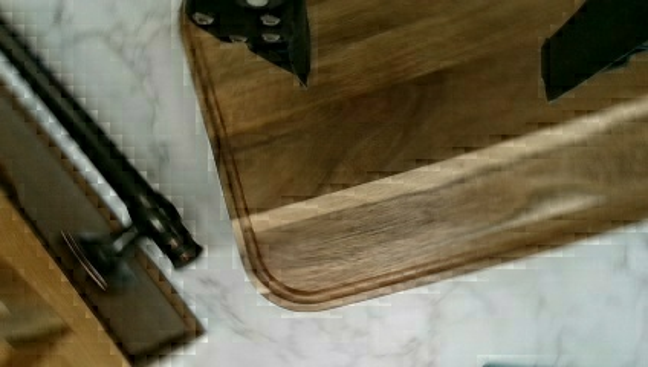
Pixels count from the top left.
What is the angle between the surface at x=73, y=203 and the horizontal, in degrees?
90
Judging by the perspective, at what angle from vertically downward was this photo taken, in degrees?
8
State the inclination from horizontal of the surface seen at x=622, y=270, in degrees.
0
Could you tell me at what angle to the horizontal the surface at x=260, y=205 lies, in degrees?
0
